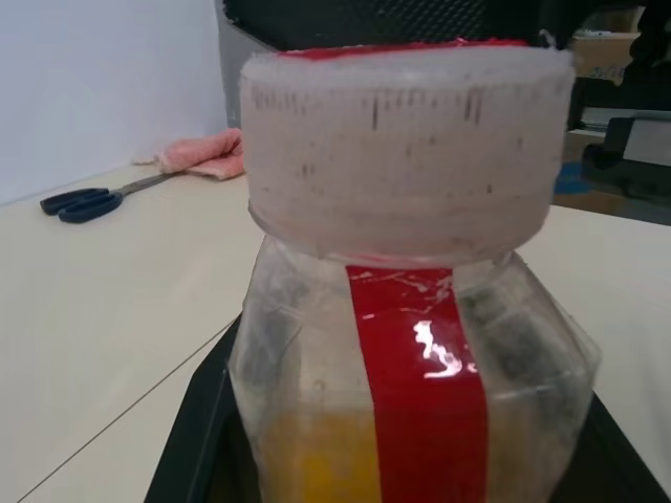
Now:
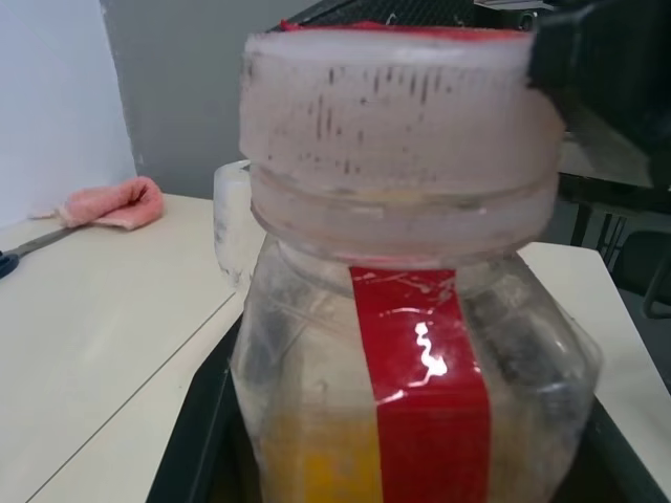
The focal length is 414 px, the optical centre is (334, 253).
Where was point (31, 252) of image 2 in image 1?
[134, 192]
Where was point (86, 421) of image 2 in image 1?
[178, 350]
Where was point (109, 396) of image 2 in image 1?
[200, 329]
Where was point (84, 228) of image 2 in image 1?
[179, 175]
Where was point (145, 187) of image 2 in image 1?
[238, 139]
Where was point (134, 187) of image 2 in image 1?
[228, 138]
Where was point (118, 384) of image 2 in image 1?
[209, 319]
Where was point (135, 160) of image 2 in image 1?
[228, 116]
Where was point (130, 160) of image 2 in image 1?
[224, 116]
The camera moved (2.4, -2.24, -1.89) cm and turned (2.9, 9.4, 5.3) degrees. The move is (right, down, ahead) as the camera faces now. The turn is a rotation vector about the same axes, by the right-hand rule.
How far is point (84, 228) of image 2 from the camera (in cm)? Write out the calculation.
Same point in image 1: (179, 175)
Lens distortion: small
Without the rotation = (179, 175) rotated by (-2.9, -9.4, -5.3) degrees = (91, 210)
Parallax in y = 210 − 228 = -18 px
Pixels from centre = 210 − 253 = -43 px
Depth = (focal length × move down − pixels from centre × move ahead) ÷ parallax = (414 × (-2.24) − (-43) × (-1.89)) ÷ (-18) = (-927.36 − 81.27) ÷ (-18) = -1008.63 ÷ (-18) = 56.0 cm
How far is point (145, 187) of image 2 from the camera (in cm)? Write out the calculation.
Same point in image 1: (238, 139)
Lens distortion: small
Without the rotation = (238, 139) rotated by (-2.9, -9.4, -5.3) degrees = (155, 169)
Parallax in y = 169 − 187 = -18 px
Pixels from centre = 169 − 253 = -84 px
Depth = (focal length × move down − pixels from centre × move ahead) ÷ parallax = (414 × (-2.24) − (-84) × (-1.89)) ÷ (-18) = (-927.36 − 158.76) ÷ (-18) = -1086.12 ÷ (-18) = 60.3 cm
